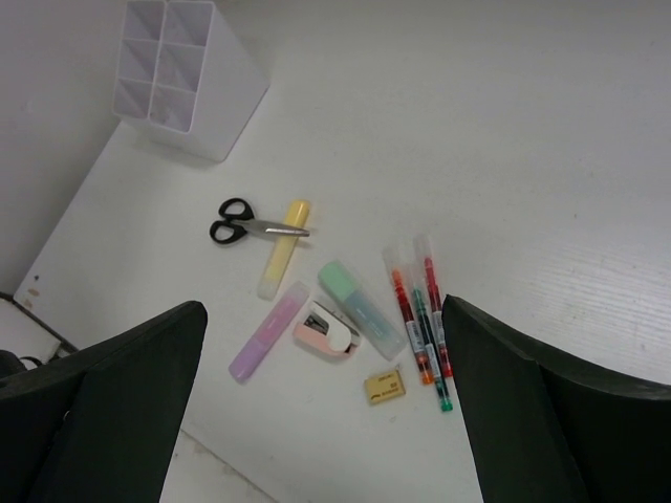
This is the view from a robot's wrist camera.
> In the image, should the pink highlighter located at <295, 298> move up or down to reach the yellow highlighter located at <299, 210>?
up
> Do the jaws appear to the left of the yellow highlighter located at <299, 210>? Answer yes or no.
no
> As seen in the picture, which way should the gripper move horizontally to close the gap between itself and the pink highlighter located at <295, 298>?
left
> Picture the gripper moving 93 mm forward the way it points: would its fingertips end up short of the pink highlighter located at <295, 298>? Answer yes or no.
yes
